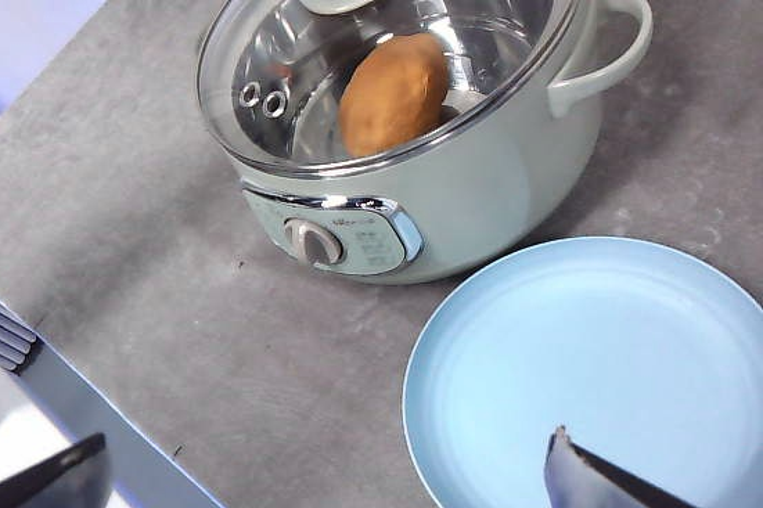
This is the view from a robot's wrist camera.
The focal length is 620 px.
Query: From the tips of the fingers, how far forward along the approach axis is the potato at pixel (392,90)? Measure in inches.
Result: 12.1 in
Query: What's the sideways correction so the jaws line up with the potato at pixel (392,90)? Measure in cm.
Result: 4.0 cm to the right
